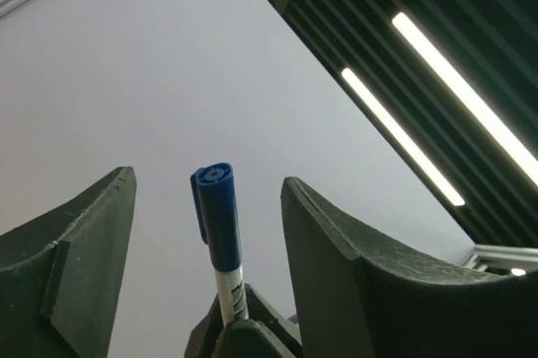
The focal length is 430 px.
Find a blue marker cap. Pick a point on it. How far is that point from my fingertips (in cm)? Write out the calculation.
Where the fingertips would meet: pixel (207, 182), depth ≈ 14.9 cm
Blue marker cap: pixel (214, 177), depth ≈ 12.3 cm
Forward = object depth − fingertip depth = 12.3 − 14.9 = -2.6 cm
Right of the fingertips ≈ 0.2 cm
Down from the fingertips ≈ -0.5 cm
Distance = √(forward² + right² + down²) = √((-2.6)² + 0.2² + (-0.5)²) = 2.7 cm
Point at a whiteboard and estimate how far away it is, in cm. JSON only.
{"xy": [150, 73], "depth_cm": 89.3}
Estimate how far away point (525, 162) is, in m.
2.194
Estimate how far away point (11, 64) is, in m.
0.870
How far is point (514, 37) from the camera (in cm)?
193.4
